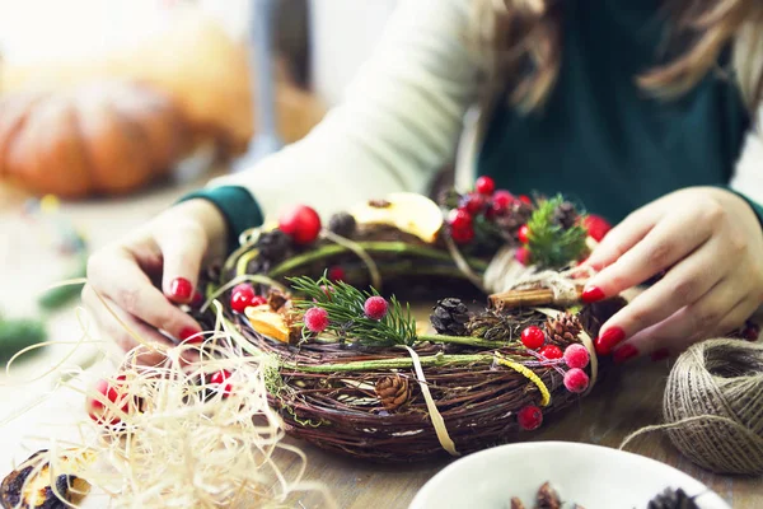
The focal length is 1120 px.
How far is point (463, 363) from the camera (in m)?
0.736
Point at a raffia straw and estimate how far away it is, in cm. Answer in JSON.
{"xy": [433, 406], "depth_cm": 71.8}
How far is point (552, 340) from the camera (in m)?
0.760
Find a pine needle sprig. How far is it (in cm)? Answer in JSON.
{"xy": [354, 313], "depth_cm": 75.1}
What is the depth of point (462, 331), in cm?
75.1
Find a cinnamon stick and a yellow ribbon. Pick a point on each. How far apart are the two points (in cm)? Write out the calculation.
Cinnamon stick: pixel (527, 298), depth ≈ 80.4 cm
Yellow ribbon: pixel (528, 377), depth ≈ 73.8 cm
Gap across the image ≈ 5.0 cm
Depth gap = 80.4 − 73.8 = 6.6 cm
Straight-line distance = √(gap across the image² + depth gap²) = √(5.0² + 6.6²) = 8.3 cm
